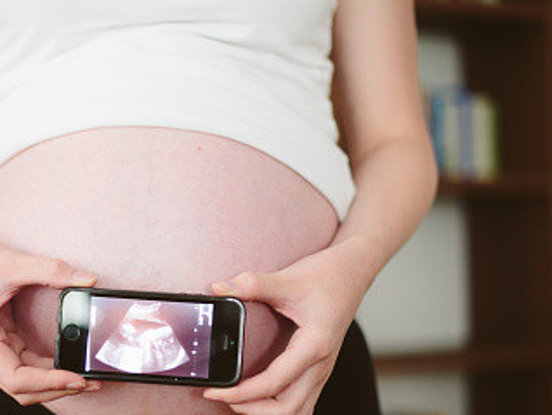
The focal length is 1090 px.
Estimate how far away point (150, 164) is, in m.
0.82
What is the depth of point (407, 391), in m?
2.20
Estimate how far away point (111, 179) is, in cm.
82.4
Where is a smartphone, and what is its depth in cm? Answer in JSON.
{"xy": [150, 335], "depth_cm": 78.4}
